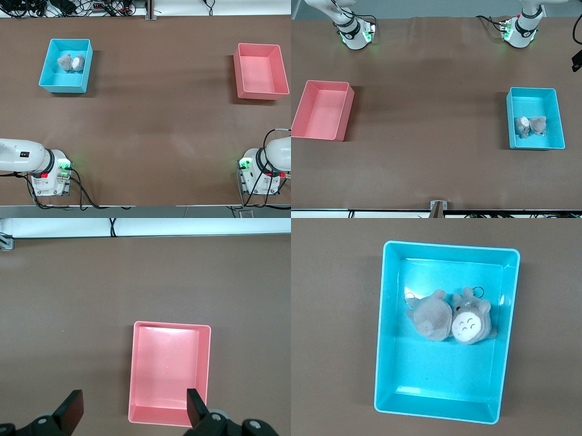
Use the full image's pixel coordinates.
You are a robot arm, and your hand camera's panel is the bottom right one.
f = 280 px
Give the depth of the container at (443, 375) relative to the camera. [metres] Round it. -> ~0.63 metres
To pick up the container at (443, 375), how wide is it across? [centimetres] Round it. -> ~24 centimetres
